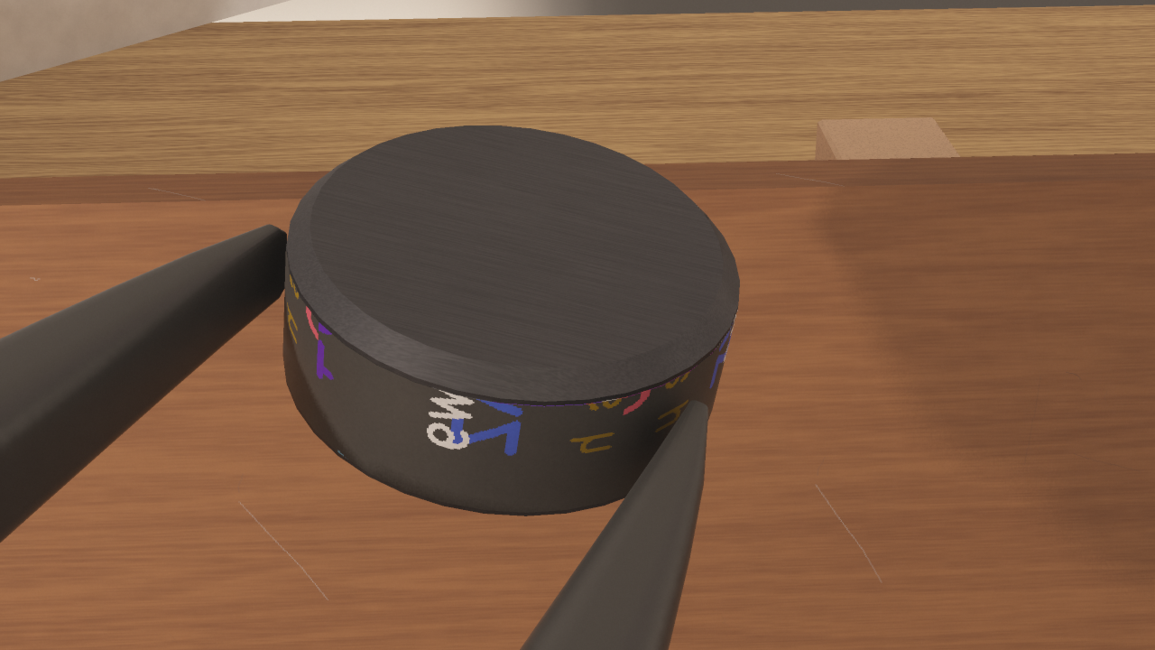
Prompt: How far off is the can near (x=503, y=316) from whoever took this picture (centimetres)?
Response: 27.0 cm

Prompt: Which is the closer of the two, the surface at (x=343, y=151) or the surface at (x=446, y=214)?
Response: the surface at (x=446, y=214)

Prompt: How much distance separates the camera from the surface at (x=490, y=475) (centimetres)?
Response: 26.9 cm

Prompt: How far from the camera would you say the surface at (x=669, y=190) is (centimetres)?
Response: 30.9 cm

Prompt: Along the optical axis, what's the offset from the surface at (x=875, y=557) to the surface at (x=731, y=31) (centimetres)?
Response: 361.3 cm

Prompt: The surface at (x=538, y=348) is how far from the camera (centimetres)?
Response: 26.4 cm

